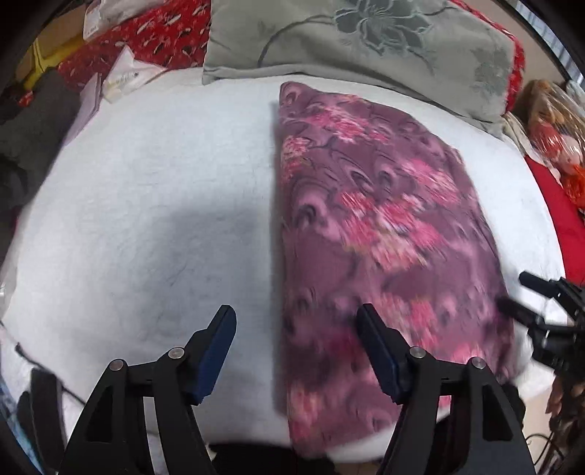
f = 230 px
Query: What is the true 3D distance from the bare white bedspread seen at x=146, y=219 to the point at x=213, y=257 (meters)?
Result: 0.083 meters
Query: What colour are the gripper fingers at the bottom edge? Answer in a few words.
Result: Black or dark grey
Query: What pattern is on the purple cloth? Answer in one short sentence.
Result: It has a floral pattern with pink flowers.
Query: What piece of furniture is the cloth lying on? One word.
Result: Bed
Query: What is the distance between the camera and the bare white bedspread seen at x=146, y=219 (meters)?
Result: 0.182 meters
